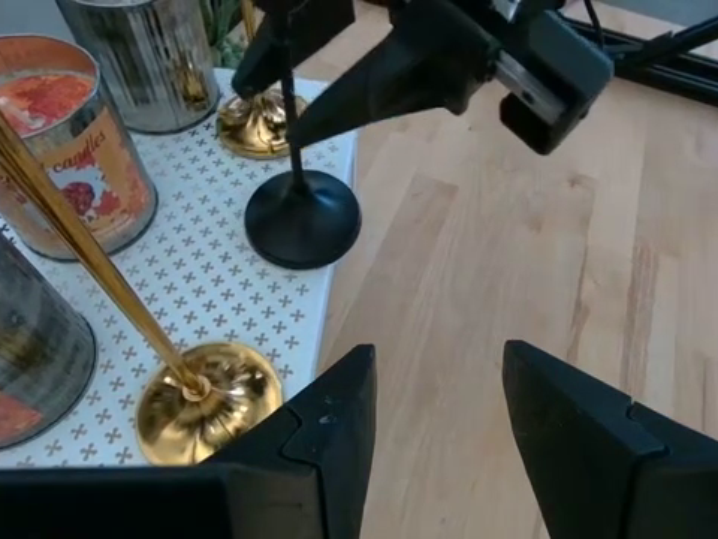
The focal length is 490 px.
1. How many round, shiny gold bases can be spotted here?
Two
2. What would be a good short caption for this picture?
Robot grippers beside metal cans and candle holders
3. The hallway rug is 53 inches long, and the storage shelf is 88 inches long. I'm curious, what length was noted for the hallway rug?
53 inches
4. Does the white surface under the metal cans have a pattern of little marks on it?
Yes, it does
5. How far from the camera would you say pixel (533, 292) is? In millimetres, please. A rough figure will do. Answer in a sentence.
I'd say 442 mm.
